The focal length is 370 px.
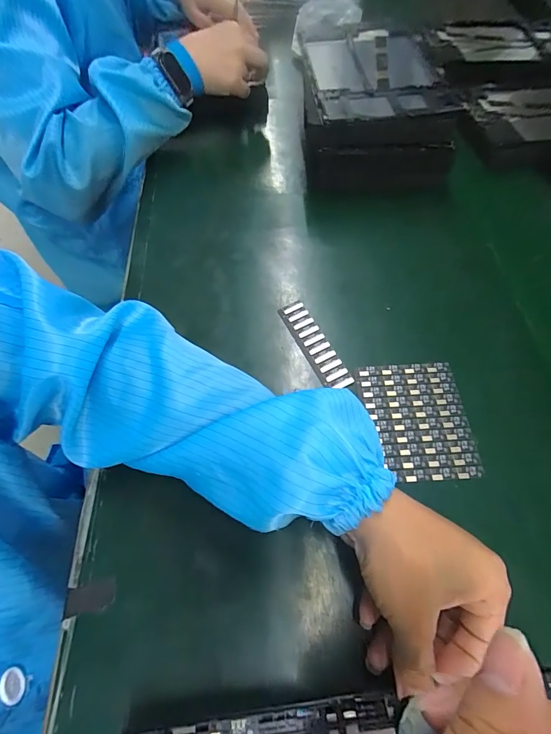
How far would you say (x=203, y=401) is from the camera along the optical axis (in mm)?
223

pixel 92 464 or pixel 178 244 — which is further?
pixel 178 244

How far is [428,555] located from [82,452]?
0.224 metres

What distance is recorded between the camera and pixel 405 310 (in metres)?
0.350

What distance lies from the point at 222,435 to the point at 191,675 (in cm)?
15.2

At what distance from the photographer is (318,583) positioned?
243 millimetres

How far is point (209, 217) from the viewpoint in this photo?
418 millimetres

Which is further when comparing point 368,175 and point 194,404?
point 368,175

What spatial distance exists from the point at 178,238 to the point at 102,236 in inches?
10.82

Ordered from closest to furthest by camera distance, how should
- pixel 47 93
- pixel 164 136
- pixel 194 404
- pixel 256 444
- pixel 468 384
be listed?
pixel 256 444, pixel 194 404, pixel 468 384, pixel 47 93, pixel 164 136

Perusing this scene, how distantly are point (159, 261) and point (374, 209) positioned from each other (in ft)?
0.783

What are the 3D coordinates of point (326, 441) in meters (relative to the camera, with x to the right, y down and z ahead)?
(0.027, 0.040, 0.196)

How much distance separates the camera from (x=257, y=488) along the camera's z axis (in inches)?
7.65

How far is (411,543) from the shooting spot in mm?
186

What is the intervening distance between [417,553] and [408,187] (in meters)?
0.381

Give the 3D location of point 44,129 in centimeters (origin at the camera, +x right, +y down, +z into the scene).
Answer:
(-23.6, -24.3, 37.5)

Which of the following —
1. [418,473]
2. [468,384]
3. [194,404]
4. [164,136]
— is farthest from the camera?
[164,136]

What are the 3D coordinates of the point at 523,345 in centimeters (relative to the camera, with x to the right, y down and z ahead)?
(22.8, -2.0, 33.6)

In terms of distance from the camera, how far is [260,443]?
19.8 cm

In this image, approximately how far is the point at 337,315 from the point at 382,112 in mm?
217

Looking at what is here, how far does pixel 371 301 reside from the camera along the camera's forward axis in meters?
0.352

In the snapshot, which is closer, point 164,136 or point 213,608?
point 213,608

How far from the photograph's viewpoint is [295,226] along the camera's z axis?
1.327 ft
